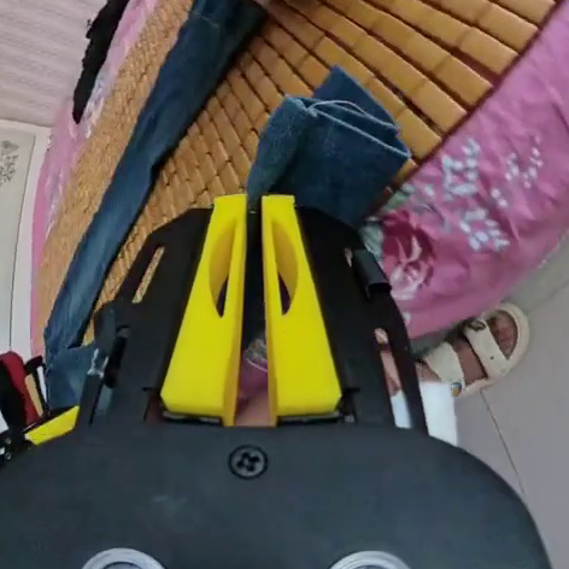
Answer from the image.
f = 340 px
Input: How much distance separates the camera from pixel [66, 195]?
Output: 40.3 inches from the camera.
Input: How do pixel [292, 377] and pixel [428, 315] compare, which is closer to the camera?
Output: Pixel [292, 377] is in front.
Input: How far back from the lens is pixel [505, 25]?
Output: Approximately 5.8 inches.
Input: Find the real distance, not the image one, between pixel [66, 195] and pixel [428, 315].
Output: approx 48.0 inches
Input: Given pixel [424, 9] and pixel [152, 69], return the one closer to the camera.
Output: That's pixel [424, 9].
Input: How far apart, point to point, are pixel [424, 9] and pixel [404, 299]?
Output: Just about 8.8 inches.
Input: what depth is pixel [404, 299] at
Output: 9.9 inches from the camera.
